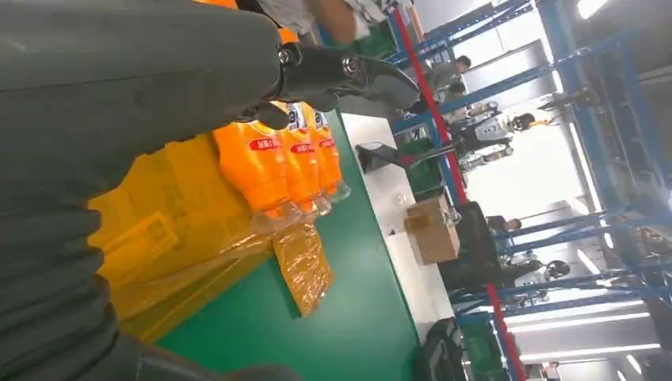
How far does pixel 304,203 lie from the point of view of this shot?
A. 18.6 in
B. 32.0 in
A
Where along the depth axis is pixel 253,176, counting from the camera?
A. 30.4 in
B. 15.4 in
B
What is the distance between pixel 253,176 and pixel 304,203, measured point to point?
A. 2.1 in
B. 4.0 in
B
